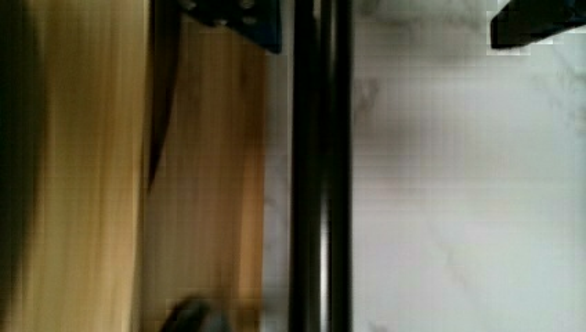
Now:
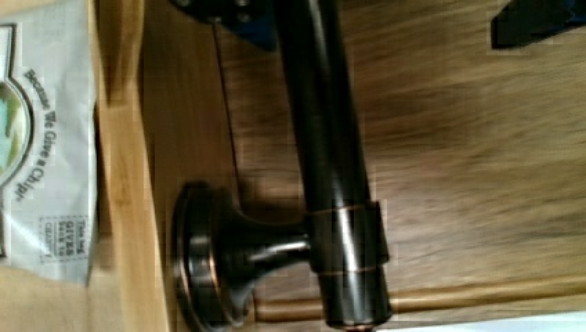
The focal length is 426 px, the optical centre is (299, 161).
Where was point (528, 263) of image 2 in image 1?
out of view
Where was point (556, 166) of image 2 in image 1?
out of view
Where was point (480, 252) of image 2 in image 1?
out of view
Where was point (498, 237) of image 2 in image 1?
out of view
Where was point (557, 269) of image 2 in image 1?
out of view
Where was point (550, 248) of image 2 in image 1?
out of view
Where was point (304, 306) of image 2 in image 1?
out of view
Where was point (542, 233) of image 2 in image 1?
out of view
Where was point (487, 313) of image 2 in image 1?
out of view
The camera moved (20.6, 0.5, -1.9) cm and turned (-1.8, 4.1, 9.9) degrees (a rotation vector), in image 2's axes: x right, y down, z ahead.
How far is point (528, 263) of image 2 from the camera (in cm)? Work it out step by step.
Same point in image 1: out of view, so can't triangulate
Depth by eye ≈ 19.3 cm
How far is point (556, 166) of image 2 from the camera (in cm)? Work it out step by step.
Same point in image 1: out of view, so can't triangulate
Depth by eye ≈ 19.4 cm
